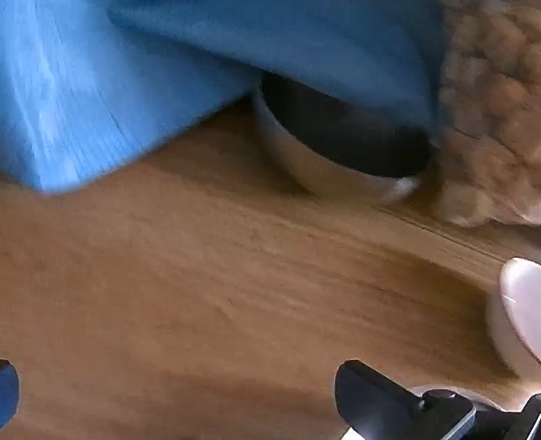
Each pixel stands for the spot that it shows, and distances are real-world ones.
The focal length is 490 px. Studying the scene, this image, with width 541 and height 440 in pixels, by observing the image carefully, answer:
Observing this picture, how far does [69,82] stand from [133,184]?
0.228 ft

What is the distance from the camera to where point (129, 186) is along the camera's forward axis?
0.27 meters

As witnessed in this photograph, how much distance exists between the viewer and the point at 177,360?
213 millimetres

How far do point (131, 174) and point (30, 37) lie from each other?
4.31 inches

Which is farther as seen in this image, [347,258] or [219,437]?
[347,258]

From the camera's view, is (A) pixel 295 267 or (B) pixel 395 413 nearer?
(B) pixel 395 413

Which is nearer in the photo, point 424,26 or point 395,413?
point 395,413

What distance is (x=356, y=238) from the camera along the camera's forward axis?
308 mm

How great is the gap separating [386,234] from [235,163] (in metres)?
0.11

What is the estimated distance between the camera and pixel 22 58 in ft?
0.60

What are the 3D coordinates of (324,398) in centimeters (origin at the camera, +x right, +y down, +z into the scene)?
(2.8, 8.4, 22.6)

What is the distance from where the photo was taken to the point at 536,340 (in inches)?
11.47

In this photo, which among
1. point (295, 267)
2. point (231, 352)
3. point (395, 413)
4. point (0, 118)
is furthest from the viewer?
point (295, 267)

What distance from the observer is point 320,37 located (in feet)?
1.02

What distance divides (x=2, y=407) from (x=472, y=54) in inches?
11.84

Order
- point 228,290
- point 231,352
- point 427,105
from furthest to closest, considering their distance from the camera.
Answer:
point 427,105 > point 228,290 > point 231,352

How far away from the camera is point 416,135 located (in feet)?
1.05

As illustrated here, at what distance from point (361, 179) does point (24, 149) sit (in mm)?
178

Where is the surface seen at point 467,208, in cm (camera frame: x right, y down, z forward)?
(11.5, -0.8, 27.0)

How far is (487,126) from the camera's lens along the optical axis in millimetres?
265

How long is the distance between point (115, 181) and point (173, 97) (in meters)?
0.07

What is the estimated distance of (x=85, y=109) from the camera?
0.817 ft

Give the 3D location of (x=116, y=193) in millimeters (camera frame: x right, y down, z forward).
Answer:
(-86, -15, 267)
